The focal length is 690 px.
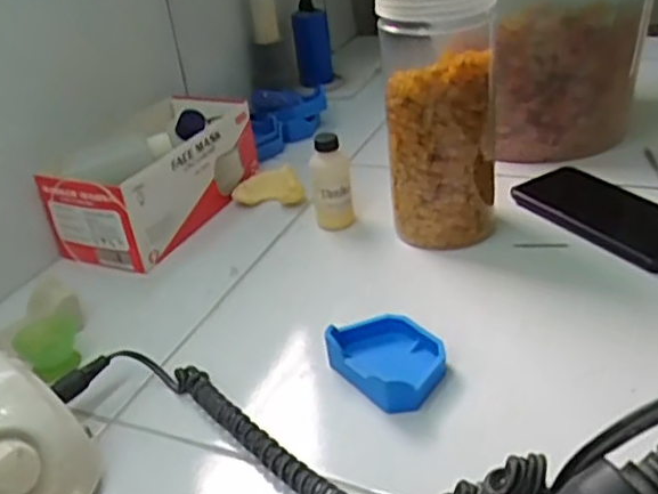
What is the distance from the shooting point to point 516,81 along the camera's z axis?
0.670 meters

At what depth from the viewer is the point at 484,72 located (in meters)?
0.523

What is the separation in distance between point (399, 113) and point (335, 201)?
4.64 inches

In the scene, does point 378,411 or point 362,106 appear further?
point 362,106

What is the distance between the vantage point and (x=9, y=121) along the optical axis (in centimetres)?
103.3

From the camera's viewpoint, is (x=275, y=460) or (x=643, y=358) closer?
(x=275, y=460)

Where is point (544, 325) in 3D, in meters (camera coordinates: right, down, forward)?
(0.161, 0.059, 0.518)

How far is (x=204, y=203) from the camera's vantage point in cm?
66.8

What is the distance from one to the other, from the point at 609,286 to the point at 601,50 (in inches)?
9.99

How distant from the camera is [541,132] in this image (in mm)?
694

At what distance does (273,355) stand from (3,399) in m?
0.302

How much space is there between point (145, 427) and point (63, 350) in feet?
0.345

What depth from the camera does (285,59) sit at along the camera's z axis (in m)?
0.943

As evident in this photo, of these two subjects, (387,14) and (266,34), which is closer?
(387,14)

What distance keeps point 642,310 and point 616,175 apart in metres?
0.224

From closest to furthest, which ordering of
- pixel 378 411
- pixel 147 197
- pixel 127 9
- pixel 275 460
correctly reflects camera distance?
1. pixel 275 460
2. pixel 378 411
3. pixel 147 197
4. pixel 127 9

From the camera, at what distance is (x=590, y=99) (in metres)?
0.687

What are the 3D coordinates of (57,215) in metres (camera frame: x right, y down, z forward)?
(-0.242, -0.028, 0.617)

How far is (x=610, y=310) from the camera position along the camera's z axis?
0.496 m

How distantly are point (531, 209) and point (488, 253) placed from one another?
0.078 meters

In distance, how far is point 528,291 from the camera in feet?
1.734

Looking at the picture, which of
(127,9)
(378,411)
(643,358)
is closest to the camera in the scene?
(378,411)

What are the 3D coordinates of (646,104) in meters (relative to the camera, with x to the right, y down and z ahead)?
(0.384, -0.172, 0.833)
